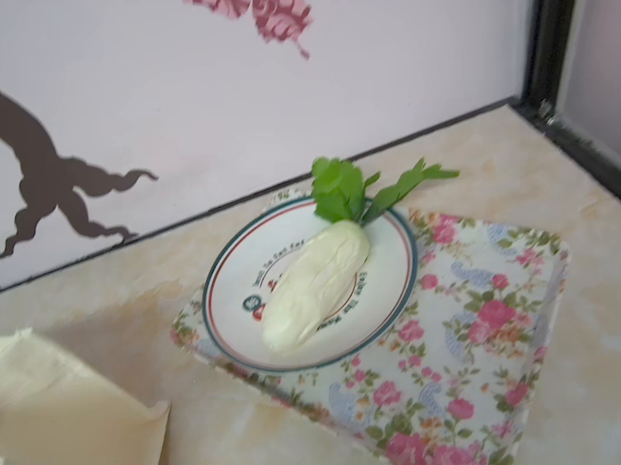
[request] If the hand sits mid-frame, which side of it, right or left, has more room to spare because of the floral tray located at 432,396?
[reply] left
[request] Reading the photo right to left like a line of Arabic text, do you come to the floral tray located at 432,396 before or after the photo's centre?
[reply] before
